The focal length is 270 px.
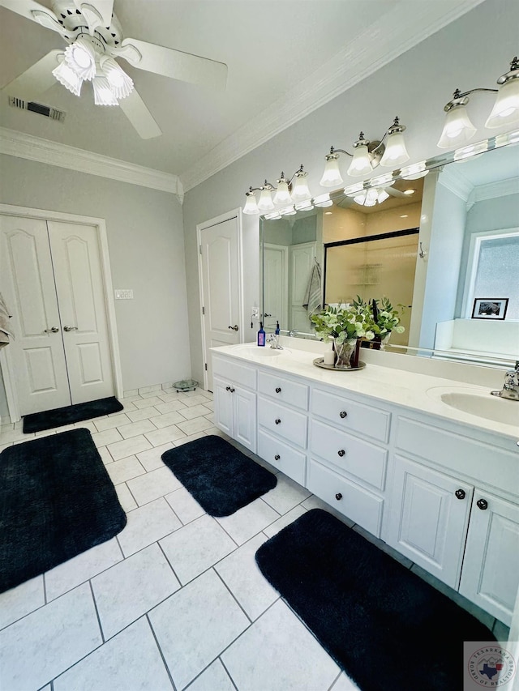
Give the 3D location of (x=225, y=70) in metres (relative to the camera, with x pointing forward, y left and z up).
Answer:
(1.36, 0.17, 1.38)

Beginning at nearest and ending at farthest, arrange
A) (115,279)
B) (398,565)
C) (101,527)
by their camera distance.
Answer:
(398,565)
(101,527)
(115,279)

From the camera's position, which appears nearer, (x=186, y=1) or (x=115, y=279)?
(x=186, y=1)

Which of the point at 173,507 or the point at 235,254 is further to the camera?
the point at 235,254

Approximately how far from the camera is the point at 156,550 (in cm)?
144

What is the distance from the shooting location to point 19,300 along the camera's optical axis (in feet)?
9.14

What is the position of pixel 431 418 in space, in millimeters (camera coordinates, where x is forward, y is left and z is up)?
(1127, -708, -301)

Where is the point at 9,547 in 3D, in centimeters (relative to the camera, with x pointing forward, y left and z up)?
(145, 133, -108)

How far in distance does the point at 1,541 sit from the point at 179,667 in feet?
4.03

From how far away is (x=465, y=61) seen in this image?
4.29 feet

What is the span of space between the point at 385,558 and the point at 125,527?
1.42 m

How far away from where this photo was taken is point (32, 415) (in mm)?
2963

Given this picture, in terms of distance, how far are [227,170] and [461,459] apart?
305 cm

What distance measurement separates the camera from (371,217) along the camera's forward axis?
1.78m

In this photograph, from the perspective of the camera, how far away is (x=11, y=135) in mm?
2465

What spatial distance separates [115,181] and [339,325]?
3112 mm

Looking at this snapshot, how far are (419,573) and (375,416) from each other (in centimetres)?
79

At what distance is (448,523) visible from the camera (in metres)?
1.11

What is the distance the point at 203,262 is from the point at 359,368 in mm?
2385

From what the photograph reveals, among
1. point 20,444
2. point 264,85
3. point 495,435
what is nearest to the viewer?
point 495,435

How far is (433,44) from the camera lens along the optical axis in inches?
54.8

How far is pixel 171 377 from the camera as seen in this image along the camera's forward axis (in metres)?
3.86

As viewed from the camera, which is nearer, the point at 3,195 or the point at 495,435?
the point at 495,435
